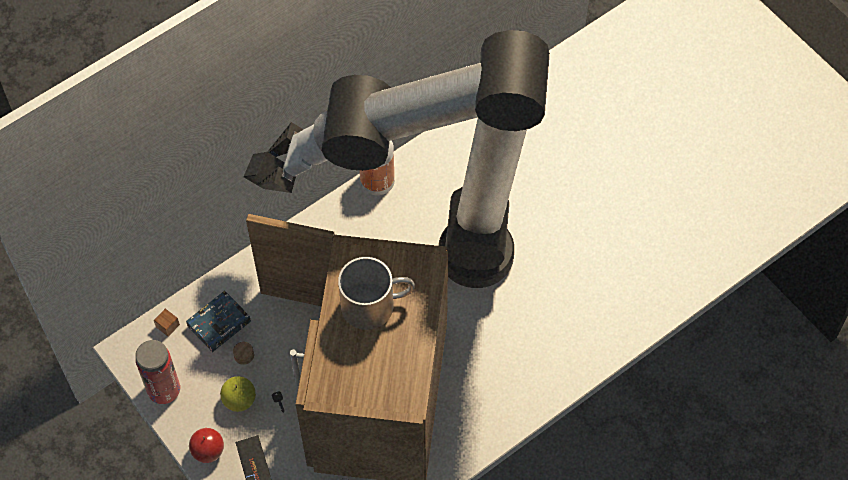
> Is it more than 2 meters from the camera to point column 198, row 318?
Yes
> Compute the depth of the block at column 261, row 166 in camera coordinates. In meters, please.
2.90 meters
> Tell me if the cylinder at column 243, row 353 is nearer to the camera than 7 meters.
Yes
> I'd like the distance from the camera to point column 435, row 93. In meters, please.
2.63 meters
